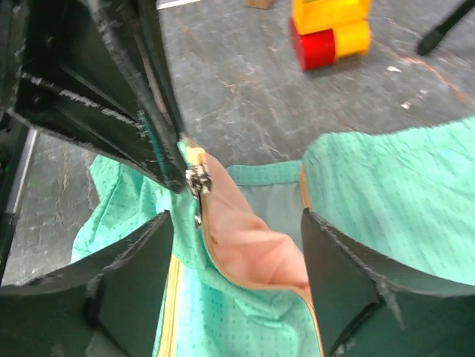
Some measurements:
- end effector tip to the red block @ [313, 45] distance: 8.9 inches.
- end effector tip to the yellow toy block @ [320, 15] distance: 9.4 inches.
